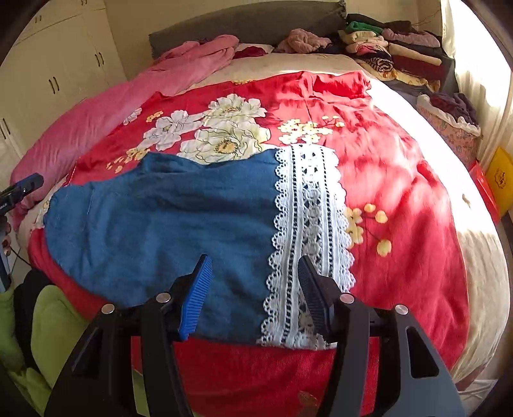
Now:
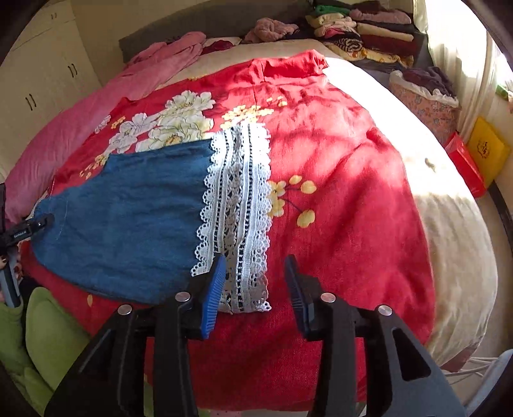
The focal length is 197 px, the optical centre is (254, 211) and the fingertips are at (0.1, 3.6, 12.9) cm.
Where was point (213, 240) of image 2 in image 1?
[287, 269]
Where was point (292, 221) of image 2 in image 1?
[371, 249]
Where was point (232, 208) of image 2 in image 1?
[311, 237]
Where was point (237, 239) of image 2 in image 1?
[321, 272]
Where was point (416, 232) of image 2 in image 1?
[458, 263]
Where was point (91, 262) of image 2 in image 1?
[123, 272]
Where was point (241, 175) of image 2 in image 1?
[319, 204]
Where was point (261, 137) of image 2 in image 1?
[334, 165]
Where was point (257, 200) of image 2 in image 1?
[338, 233]
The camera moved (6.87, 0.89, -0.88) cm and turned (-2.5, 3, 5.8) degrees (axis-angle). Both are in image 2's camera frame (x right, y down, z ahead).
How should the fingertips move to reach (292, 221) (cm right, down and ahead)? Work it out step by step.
In image 1: (371, 249)
Lens distortion: too large to triangulate
Estimated depth ~ 17.1 cm
Right of the camera = (x - centre x) * depth / focal length = (292 - 254) * 17.1 / 197 = 3.3 cm
Down from the camera = (y - centre y) * depth / focal length = (221 - 211) * 17.1 / 197 = 0.9 cm
From the fingertips = (right, down, depth) - fingertips = (3.3, 0.9, 17.1) - (0.1, 3.6, 12.9) = (3.2, -2.7, 4.2) cm
Would the fingertips close on that exact spot? no
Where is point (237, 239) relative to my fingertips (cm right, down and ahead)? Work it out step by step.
In image 1: (321, 272)
Lens distortion: too large to triangulate
Estimated depth ~ 15.3 cm
Right of the camera = (x - centre x) * depth / focal length = (237 - 254) * 15.3 / 197 = -1.3 cm
Down from the camera = (y - centre y) * depth / focal length = (239 - 211) * 15.3 / 197 = 2.2 cm
From the fingertips = (right, down, depth) - fingertips = (-1.3, 2.2, 15.3) - (0.1, 3.6, 12.9) = (-1.4, -1.4, 2.4) cm
Would the fingertips close on that exact spot? no
